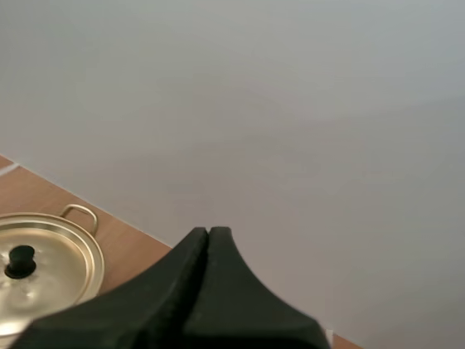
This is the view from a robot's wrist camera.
(1) How far off is the black knob located at (21, 260) from whoever took this picture?
Solution: 326 millimeters
(2) How long is the black knob located at (21, 260) physically?
Solution: 34 millimeters
